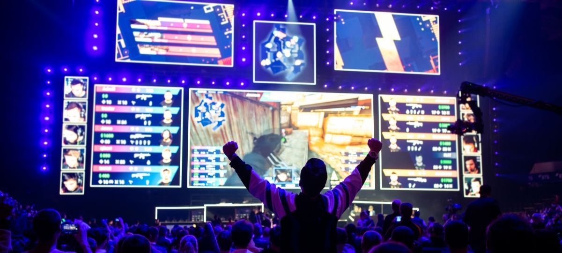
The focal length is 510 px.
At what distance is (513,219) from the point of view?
7.72 ft

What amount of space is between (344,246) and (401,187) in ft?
36.3

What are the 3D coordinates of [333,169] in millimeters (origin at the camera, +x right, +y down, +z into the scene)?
(1643, 1348, 15969)

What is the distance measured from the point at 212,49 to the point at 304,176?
13249 millimetres

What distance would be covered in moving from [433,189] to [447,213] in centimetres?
108

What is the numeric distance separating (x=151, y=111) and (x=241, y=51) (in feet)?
11.4

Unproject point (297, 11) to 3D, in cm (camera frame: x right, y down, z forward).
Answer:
(56, -386, 1697)

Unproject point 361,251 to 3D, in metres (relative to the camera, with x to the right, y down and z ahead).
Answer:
(1.04, 1.62, 6.58)

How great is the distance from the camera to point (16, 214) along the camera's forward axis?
13.1 metres

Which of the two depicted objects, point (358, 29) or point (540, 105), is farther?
point (358, 29)

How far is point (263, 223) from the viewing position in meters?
13.7

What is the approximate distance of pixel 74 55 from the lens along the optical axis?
15641 mm

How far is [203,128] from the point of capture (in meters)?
15.5

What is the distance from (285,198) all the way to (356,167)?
61 cm

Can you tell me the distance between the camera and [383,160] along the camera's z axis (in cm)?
1627

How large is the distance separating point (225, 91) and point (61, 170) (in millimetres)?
5312

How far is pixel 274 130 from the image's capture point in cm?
1588

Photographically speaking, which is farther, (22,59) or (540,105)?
(22,59)

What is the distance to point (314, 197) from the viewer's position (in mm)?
3213

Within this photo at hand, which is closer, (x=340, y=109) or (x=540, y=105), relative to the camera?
(x=540, y=105)

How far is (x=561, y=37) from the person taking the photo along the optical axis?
1667cm
